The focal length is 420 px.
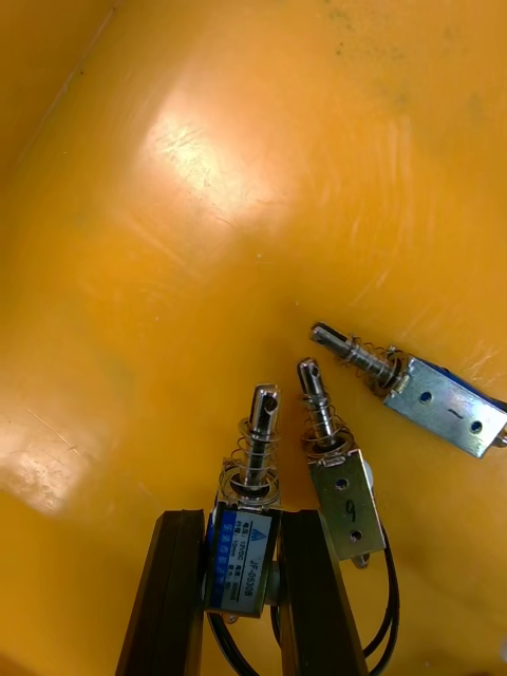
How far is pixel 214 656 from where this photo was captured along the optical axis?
13.0cm

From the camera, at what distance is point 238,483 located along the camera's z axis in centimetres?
9.4

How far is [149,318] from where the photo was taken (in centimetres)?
11.1

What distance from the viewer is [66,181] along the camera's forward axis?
0.346 feet

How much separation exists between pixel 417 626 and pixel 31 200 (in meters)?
0.168

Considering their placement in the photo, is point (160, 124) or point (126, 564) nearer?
point (160, 124)

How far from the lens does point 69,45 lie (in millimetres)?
95

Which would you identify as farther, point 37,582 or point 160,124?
point 37,582

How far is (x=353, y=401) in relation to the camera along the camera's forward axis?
4.52 inches

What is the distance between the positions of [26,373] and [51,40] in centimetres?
8.1

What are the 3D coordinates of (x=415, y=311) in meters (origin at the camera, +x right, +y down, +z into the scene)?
(0.046, -0.004, 0.110)

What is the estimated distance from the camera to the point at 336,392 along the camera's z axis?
0.114 meters

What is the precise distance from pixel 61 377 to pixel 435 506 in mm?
113

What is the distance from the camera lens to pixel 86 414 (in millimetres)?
116

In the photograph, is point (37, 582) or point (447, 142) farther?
point (37, 582)

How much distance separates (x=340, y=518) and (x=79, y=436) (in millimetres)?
74

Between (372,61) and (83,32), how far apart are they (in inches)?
2.72

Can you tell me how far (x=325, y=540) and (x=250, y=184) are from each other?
86 millimetres

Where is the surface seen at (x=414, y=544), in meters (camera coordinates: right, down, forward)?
(0.051, 0.065, 0.122)

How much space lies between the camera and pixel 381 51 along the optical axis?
0.329 feet

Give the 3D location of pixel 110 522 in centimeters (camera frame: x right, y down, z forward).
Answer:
(-3.9, 5.8, 12.2)
